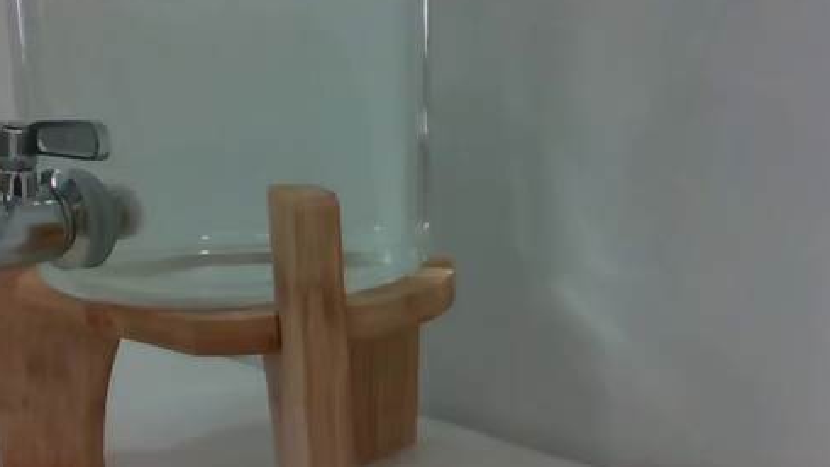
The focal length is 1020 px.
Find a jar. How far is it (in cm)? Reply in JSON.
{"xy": [215, 5], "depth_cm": 31.8}
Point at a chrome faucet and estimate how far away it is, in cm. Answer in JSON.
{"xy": [58, 217], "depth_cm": 32.5}
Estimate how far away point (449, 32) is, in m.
0.482
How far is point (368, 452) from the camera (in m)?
0.473
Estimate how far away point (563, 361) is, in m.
0.473
